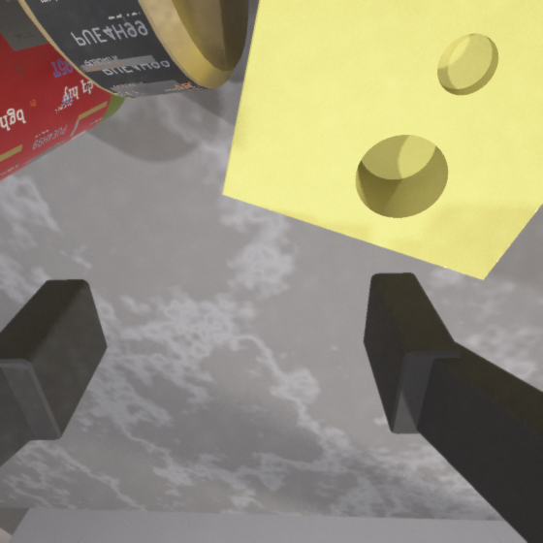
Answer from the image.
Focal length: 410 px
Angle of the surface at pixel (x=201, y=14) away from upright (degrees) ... 0
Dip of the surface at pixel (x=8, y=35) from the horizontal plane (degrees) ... 90
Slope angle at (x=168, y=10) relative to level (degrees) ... 53
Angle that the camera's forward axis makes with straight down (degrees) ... 39
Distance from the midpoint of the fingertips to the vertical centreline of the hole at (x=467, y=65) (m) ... 0.07
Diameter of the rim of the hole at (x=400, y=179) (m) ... 0.03
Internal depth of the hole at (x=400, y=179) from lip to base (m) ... 0.03
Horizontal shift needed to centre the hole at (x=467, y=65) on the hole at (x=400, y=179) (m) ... 0.03
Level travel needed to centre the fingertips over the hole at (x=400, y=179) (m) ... 0.04
